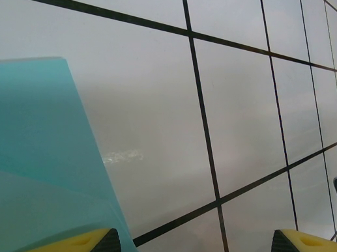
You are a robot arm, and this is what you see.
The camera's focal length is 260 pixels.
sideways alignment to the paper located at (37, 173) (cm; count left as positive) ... 5.4
